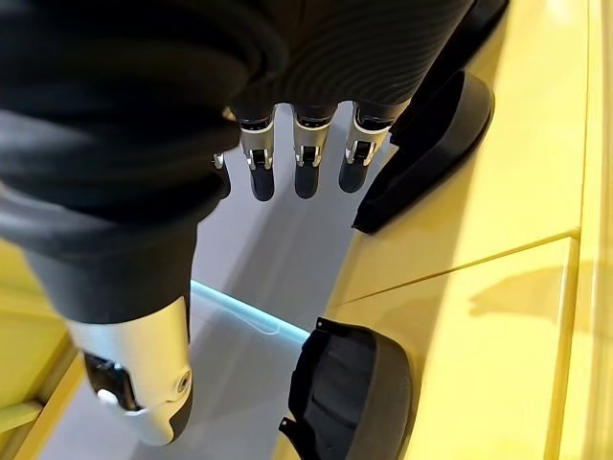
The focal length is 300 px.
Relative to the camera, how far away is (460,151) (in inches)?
11.64

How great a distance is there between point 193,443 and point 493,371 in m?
0.852

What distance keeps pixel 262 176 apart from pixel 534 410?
178 millimetres

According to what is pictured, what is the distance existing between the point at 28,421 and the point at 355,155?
0.546 metres

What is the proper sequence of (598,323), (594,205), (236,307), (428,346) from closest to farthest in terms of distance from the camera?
(598,323) < (594,205) < (428,346) < (236,307)

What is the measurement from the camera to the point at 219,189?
6.6 centimetres

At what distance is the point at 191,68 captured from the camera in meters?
0.048

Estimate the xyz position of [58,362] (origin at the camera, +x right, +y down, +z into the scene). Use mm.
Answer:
(-354, 179, 458)

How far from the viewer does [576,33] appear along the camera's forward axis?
0.223 meters

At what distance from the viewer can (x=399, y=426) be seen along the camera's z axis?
0.202m

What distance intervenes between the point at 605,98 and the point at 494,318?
151mm

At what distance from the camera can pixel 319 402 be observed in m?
0.352

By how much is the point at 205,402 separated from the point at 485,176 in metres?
0.840

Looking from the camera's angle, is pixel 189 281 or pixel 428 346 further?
pixel 428 346

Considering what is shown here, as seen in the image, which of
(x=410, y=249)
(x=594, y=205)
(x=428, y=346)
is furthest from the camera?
(x=410, y=249)

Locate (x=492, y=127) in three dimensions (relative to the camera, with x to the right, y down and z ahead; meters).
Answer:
(0.186, -0.108, 0.281)

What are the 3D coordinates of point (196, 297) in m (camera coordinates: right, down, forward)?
(-0.284, 0.158, 0.899)

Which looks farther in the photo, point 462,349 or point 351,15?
point 462,349

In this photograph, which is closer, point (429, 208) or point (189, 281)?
point (189, 281)

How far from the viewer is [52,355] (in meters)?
0.437

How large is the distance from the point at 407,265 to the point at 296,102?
0.274 metres

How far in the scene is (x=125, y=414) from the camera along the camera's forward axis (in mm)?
76

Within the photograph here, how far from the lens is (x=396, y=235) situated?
0.398 m
